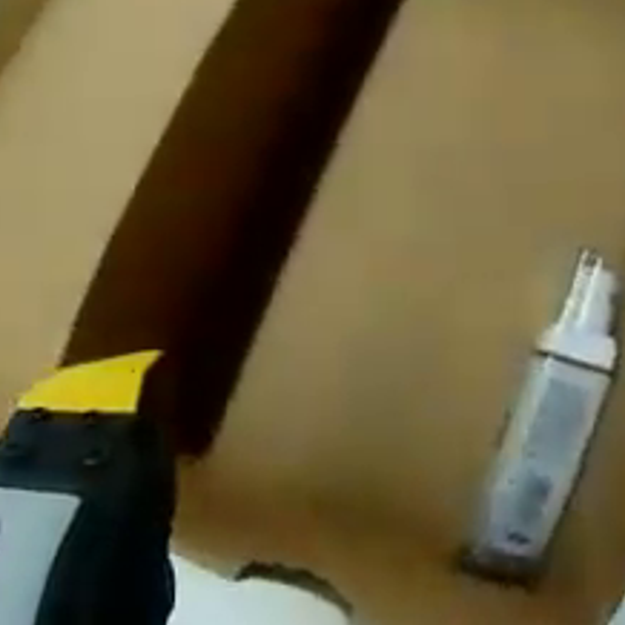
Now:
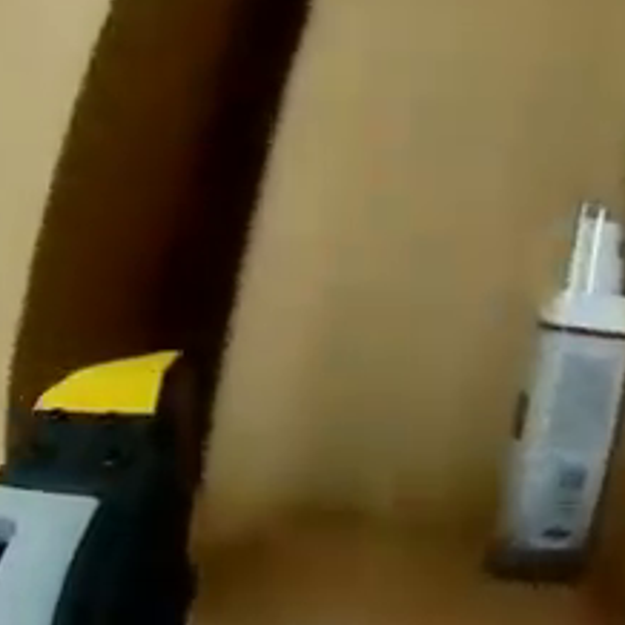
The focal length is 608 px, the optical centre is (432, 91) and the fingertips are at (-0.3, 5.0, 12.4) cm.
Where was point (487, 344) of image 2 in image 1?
[485, 362]
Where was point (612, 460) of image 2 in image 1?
[578, 478]
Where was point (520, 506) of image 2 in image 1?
[490, 509]
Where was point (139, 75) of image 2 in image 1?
[219, 109]
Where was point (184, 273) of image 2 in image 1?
[229, 273]
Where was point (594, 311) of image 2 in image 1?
[581, 345]
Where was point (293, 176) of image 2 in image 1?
[337, 202]
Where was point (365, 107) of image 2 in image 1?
[409, 151]
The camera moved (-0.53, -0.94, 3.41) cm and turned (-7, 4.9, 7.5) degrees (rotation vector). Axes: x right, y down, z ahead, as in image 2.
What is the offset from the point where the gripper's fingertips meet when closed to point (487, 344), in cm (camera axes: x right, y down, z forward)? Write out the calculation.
Match in image 1: (485, 362)
Lens distortion: too large to triangulate
Depth ≈ 18.5 cm
Right of the camera ≈ 1.8 cm
Down from the camera ≈ 8.2 cm
From the fingertips = (right, down, depth) - fingertips = (1.8, 8.2, 18.5) - (-0.3, 5.0, 12.4) = (2.1, 3.2, 6.1) cm
Would closing now pinch that exact spot? no
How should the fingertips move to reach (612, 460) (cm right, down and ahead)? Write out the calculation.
Match in image 1: (578, 478)
Lens distortion: significant, but it mostly cancels in the depth
With the camera's turn undone = (578, 478) rotated by (7, -4.9, -7.5) degrees = (557, 358)
Shift in y = 358 - 460 = -102 px
Pixels from centre = 358 - 91 = 267 px
Depth = (focal length · move down - pixels from centre · move ahead) / shift = (608 · (-0.94) - 267 · 3.41) / (-102) = (-571.52 - 910.47) / (-102) = -1481.99 / (-102) = 14.5 cm
Right of the camera ≈ 5.1 cm
Down from the camera ≈ 10.5 cm
From the fingertips = (right, down, depth) - fingertips = (5.1, 10.5, 14.5) - (-0.3, 5.0, 12.4) = (5.4, 5.5, 2.1) cm
Would closing now pinch that exact spot? no
